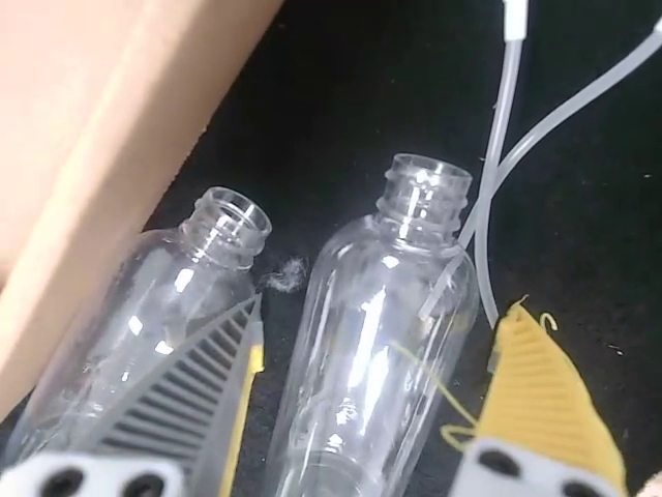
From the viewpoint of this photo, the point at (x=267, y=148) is 140 millimetres away.
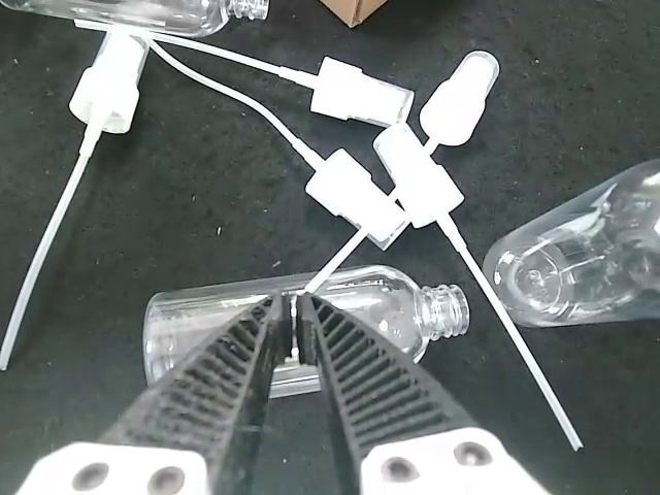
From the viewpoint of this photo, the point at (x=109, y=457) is 75 millimetres away.
